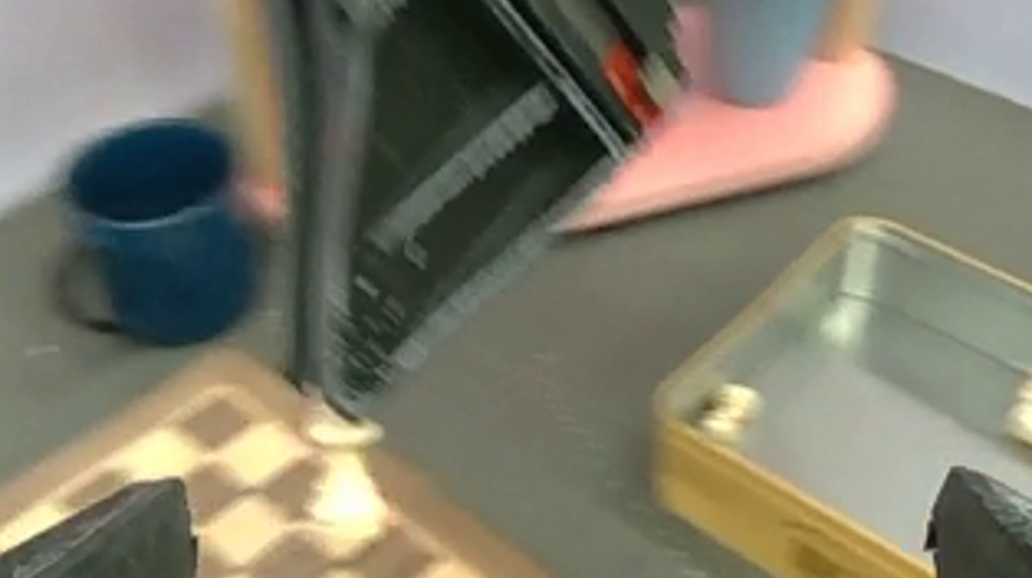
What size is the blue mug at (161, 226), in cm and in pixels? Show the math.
True size ~ 11.4 cm
Edge pixels: (161, 123), (161, 343)
Size in pixels = 343 - 123 = 220 px
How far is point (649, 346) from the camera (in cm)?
66.0
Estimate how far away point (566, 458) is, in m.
0.605
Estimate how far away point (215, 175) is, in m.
0.663
